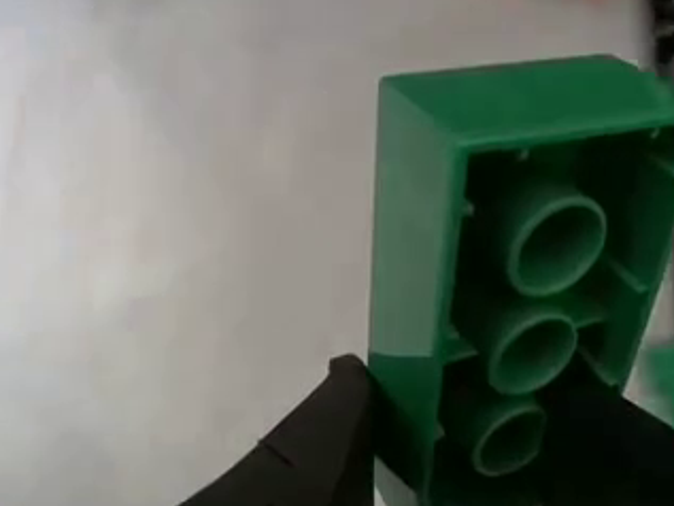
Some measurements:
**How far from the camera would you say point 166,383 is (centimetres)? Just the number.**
28.5

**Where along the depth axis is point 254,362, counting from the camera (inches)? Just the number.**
12.0

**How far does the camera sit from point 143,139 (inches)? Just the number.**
12.3

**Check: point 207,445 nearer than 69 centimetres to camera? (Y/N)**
Y.

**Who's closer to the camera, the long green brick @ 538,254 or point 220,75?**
long green brick @ 538,254

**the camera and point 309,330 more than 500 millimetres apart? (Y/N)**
N.

